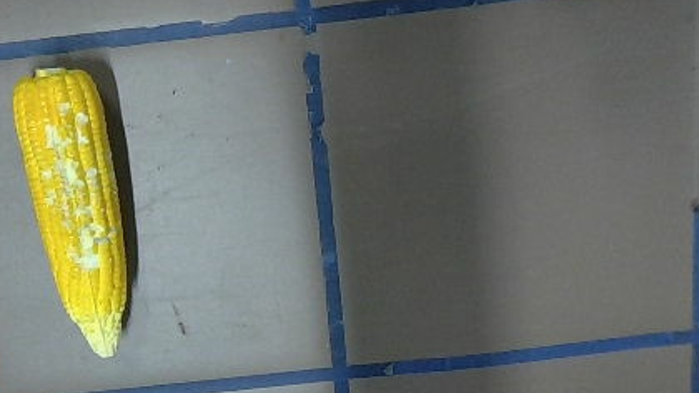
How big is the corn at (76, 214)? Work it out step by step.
True size ≈ 18.4 cm
Endpoints: (49, 68), (104, 357)
Size in the image = √((104 − 49)² + (357 − 68)²) = 294 px
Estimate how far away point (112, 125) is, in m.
0.48
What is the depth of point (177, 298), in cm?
50.8
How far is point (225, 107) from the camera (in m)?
0.48
